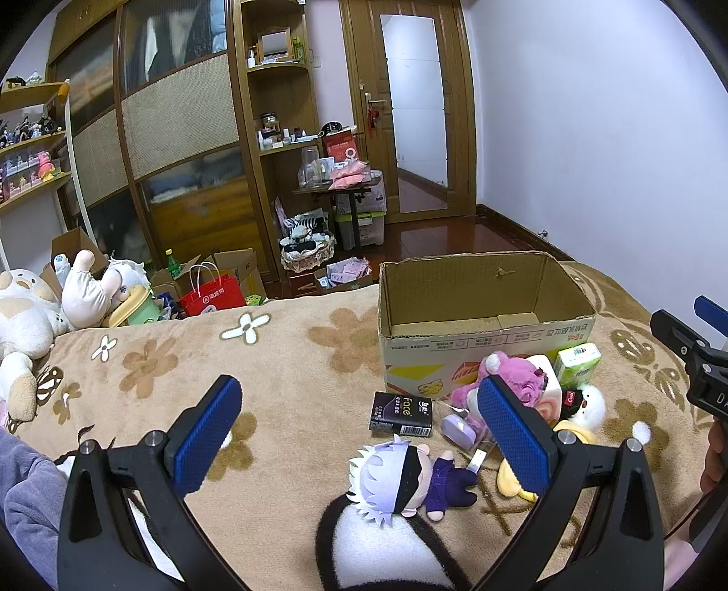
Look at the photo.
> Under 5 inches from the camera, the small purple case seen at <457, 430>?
no
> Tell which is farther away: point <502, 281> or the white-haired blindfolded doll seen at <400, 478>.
point <502, 281>
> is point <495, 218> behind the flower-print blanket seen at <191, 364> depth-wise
yes
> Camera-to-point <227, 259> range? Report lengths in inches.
49.1
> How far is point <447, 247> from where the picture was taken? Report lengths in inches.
67.4
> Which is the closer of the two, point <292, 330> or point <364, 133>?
point <292, 330>
